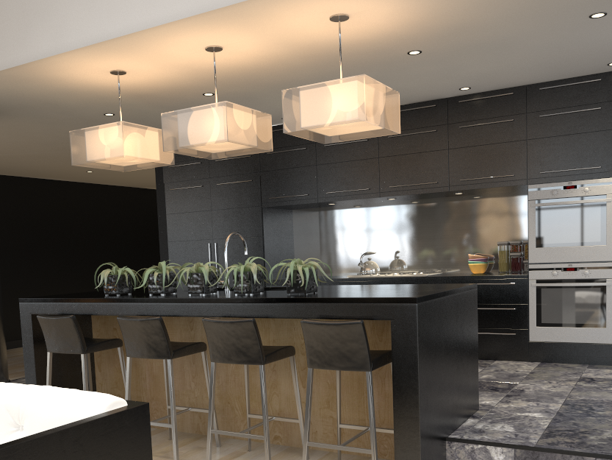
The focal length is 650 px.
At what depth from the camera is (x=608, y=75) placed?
18.9 ft

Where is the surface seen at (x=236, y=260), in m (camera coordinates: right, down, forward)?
(-0.81, 0.35, 7.59)

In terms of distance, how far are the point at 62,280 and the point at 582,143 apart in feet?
28.0

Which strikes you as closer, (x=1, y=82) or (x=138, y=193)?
(x=1, y=82)

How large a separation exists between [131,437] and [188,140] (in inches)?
94.9

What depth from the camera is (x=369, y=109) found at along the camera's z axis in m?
3.82

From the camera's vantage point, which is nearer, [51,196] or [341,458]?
[341,458]

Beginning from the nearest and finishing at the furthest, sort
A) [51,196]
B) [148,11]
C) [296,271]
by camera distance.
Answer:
[296,271] < [148,11] < [51,196]

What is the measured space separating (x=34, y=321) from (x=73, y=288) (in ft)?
22.4

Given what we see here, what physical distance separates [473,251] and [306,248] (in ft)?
6.65

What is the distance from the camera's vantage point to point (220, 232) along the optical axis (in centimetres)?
771

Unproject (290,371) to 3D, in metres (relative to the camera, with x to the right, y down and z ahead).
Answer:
(-0.10, 0.95, 4.31)

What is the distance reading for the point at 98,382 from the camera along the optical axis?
520 centimetres

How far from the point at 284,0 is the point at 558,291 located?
364 centimetres

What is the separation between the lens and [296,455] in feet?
13.4

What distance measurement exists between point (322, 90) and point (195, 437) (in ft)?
8.47

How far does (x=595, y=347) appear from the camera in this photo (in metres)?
5.72

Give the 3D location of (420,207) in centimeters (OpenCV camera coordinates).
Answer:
(126, -23, 725)

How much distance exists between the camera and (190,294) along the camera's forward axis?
14.1ft

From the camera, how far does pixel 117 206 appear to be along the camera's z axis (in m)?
12.3

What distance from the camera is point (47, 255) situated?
35.5 ft

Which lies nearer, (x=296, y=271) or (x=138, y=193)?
(x=296, y=271)

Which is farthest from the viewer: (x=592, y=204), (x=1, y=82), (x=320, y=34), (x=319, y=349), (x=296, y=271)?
(x=592, y=204)
